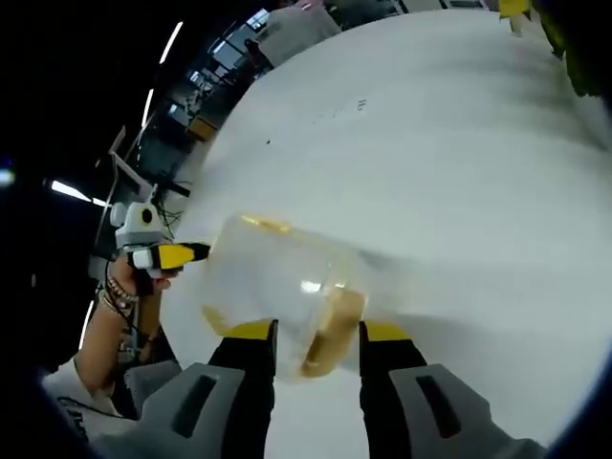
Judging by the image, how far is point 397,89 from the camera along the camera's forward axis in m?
0.229

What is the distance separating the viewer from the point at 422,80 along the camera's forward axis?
0.205 m

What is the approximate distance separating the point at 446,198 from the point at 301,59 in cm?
75.5

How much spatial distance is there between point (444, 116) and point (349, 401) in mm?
325

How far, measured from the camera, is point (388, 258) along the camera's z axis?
0.571ft

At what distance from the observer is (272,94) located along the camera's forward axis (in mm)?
536

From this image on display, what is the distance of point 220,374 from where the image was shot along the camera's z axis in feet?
0.176

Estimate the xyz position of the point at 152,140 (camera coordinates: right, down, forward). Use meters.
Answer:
(-4.388, -2.531, 3.742)

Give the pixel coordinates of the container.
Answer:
(277, 276)

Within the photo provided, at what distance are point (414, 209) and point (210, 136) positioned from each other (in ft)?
17.680

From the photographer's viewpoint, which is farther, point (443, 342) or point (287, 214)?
point (287, 214)

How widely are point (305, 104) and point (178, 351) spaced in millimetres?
687

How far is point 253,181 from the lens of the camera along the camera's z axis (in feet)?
1.206

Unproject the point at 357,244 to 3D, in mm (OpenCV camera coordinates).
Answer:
(43, 11, 199)

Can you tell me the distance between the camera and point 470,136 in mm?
148

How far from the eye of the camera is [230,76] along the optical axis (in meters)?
3.352

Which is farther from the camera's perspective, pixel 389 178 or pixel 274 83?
pixel 274 83

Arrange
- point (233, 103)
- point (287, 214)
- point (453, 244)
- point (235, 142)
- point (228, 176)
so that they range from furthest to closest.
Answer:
point (233, 103), point (235, 142), point (228, 176), point (287, 214), point (453, 244)
